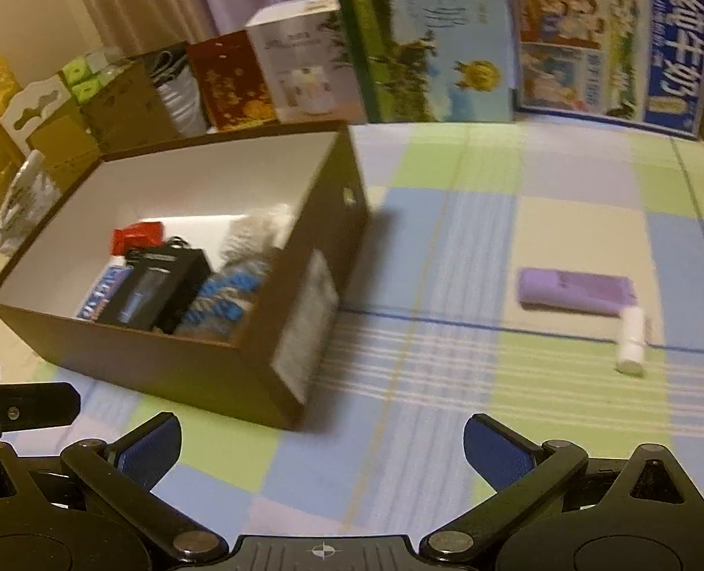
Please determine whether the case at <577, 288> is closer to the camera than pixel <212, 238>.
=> yes
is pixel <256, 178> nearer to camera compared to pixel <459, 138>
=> yes
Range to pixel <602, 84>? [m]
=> 0.460m
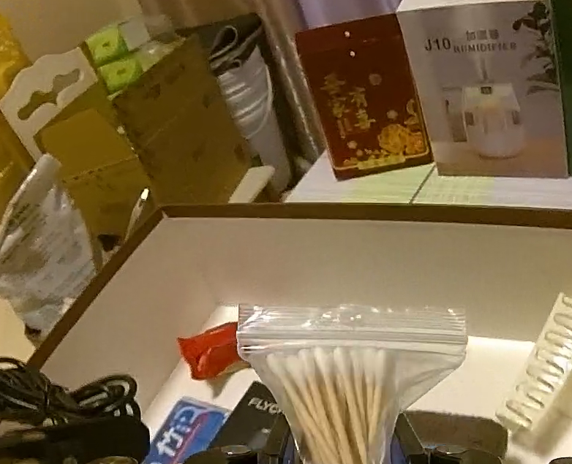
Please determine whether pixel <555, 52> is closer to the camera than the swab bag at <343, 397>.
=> no
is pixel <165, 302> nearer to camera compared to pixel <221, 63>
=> yes
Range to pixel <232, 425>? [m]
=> 0.326m
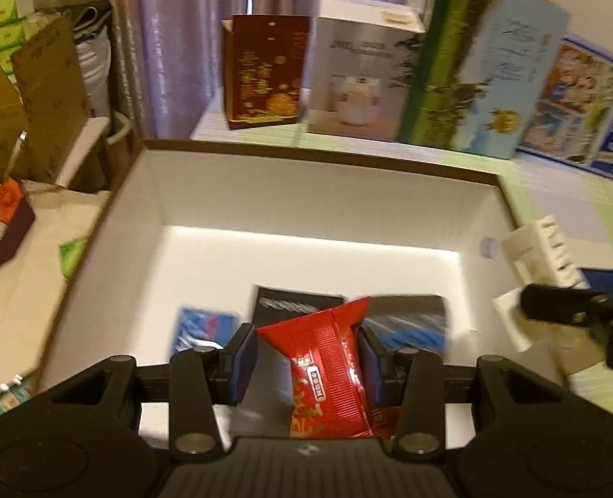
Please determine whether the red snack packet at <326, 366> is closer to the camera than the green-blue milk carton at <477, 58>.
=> yes
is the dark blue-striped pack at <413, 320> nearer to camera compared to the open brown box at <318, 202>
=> yes
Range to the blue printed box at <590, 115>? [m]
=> 0.486m
